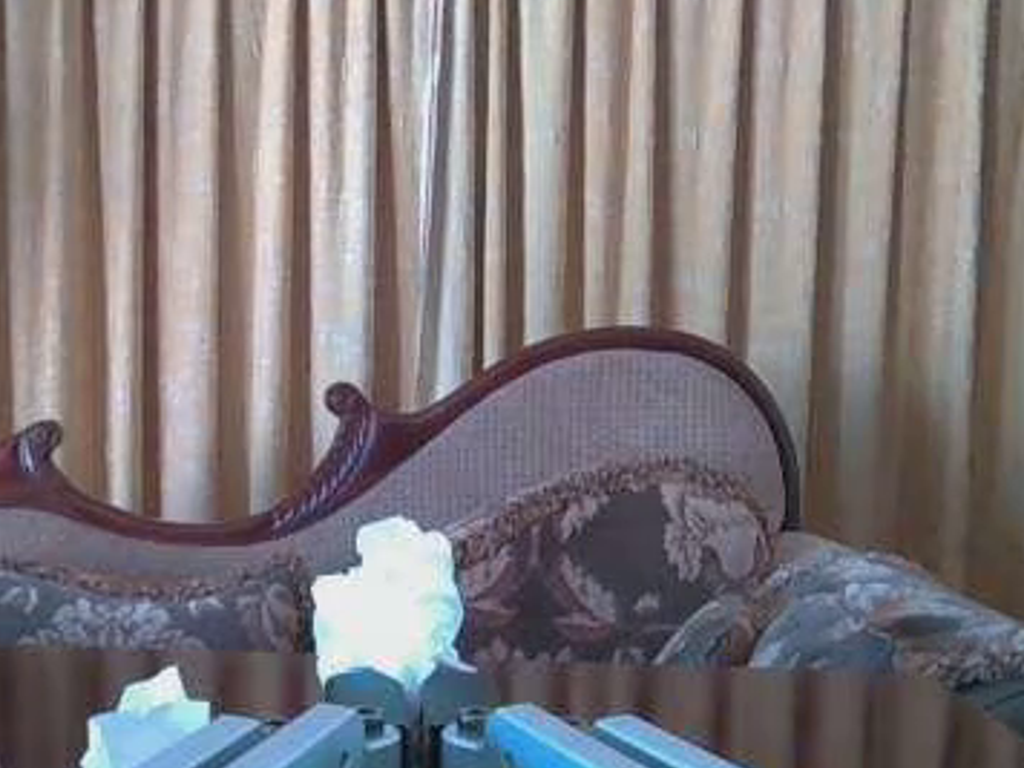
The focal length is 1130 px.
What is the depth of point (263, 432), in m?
2.623
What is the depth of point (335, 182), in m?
2.550
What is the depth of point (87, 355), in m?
2.636
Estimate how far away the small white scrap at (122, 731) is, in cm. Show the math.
Real size ≈ 6.6 cm
Edges: (81, 757), (184, 694)
Size in the image = √((184 - 81)² + (757 - 694)²) = 121 px
Depth = focal length × real size / size in the image = 1130 × 6.6 / 121 = 61.6 cm
